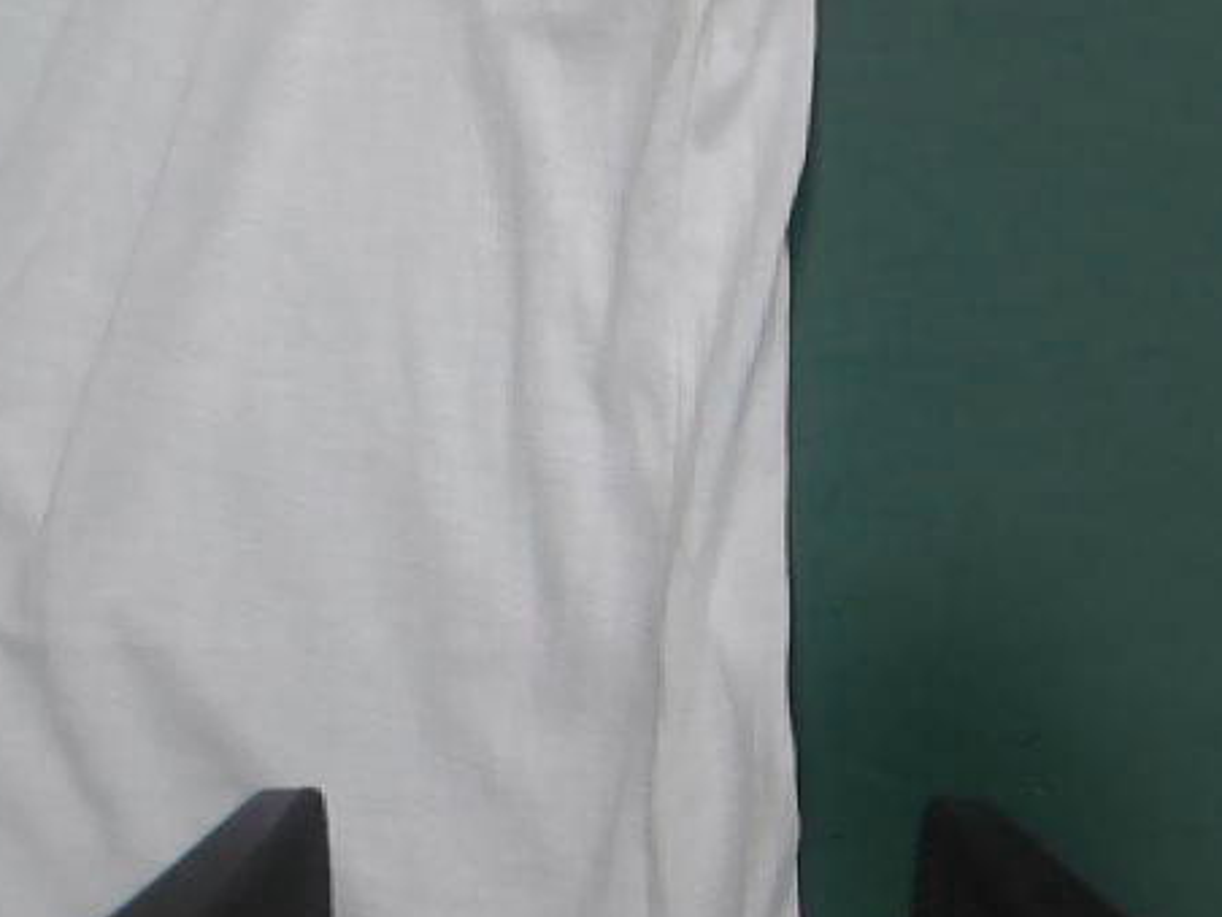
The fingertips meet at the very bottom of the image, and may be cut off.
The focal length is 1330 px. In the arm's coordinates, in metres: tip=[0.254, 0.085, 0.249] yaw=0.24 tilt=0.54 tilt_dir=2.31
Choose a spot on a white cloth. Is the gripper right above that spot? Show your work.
White cloth: pixel (269, 342)
Going straight down, the gripper lands at: (824, 773)
Gap right in the picture ≈ -0.132 m
Gap up in the picture ≈ 0.097 m
Picture right, in the arm's axes = (cos(yaw), sin(yaw)) = (cos(0.24), sin(0.24)) = (0.971, 0.238)
Picture up, in the arm's axes = (-sin(yaw), cos(yaw)) = (-0.238, 0.971)
Move = gap right * picture right + gap up * picture up = -0.132 * (0.971, 0.238) + 0.097 * (-0.238, 0.971) = (-0.151, 0.063) m
Goal = tip + move = (0.254, 0.085) + (-0.151, 0.063) = (0.103, 0.148) m
Distance to move = sqrt((-0.151)^2 + 0.063^2) = 0.164 m
Lined up (within 0.02 m)? 0.164 >= 0.02, so no
